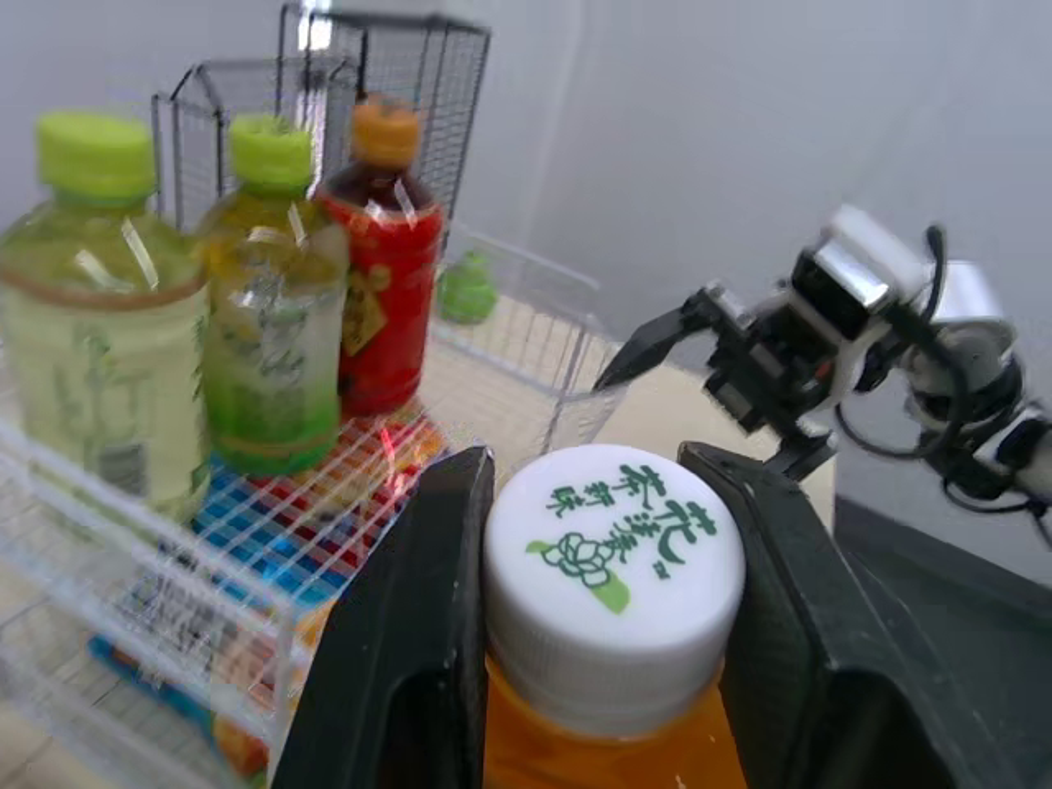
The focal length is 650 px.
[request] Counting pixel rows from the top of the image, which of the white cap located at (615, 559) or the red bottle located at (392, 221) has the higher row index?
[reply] the white cap
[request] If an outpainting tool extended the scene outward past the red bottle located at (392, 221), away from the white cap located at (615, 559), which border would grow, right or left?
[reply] left
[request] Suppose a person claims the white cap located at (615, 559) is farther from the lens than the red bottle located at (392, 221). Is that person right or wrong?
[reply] wrong
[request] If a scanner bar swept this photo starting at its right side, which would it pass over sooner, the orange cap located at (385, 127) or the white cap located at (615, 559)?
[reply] the white cap
